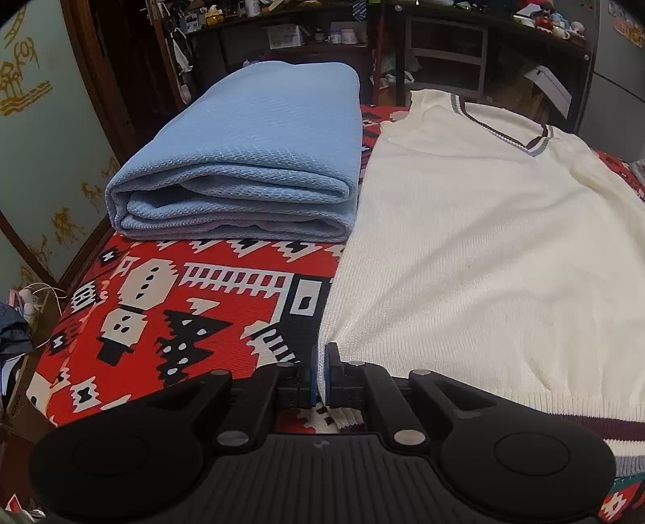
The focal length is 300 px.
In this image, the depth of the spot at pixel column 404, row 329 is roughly 6.8 inches.
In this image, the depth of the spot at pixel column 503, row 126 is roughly 14.4 inches.
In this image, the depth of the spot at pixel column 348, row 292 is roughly 7.4 inches.
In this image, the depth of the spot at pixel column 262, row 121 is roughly 8.8 inches.
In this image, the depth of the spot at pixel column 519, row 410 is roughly 2.5 inches.
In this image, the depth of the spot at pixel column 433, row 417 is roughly 2.9 inches.
